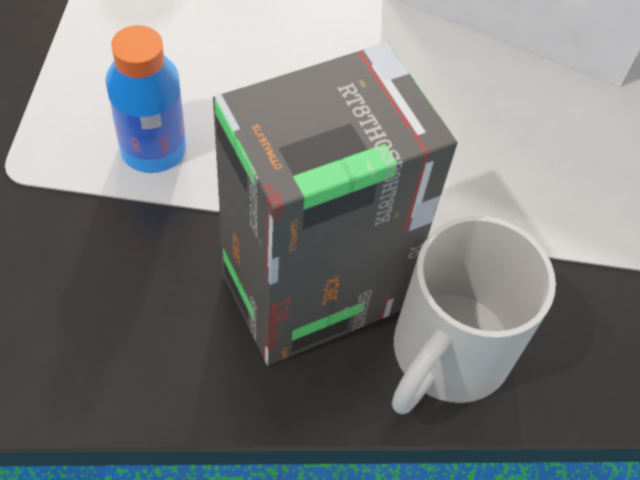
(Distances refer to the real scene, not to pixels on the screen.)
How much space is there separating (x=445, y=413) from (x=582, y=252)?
14.9 cm

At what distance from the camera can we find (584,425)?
51.2 cm

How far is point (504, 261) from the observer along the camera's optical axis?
0.500 m

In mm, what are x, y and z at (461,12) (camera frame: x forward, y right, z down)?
(666, 107, -173)

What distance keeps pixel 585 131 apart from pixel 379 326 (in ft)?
0.726

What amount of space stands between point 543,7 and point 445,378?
0.967ft

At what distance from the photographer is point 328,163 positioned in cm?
38.9

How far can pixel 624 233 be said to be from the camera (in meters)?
0.584

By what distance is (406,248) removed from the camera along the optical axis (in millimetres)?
470

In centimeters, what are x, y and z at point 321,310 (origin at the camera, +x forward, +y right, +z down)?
(48.6, 0.1, 3.9)

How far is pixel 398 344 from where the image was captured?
517 millimetres

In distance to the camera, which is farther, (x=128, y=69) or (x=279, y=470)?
(x=279, y=470)

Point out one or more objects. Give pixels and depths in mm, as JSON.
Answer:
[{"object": "mug", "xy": [477, 294], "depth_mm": 540}]

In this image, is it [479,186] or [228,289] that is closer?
[228,289]

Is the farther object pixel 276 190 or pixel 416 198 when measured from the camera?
pixel 416 198

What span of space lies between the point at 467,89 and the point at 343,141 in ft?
0.892

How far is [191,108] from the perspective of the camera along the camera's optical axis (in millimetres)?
616

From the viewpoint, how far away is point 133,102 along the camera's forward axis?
0.525m
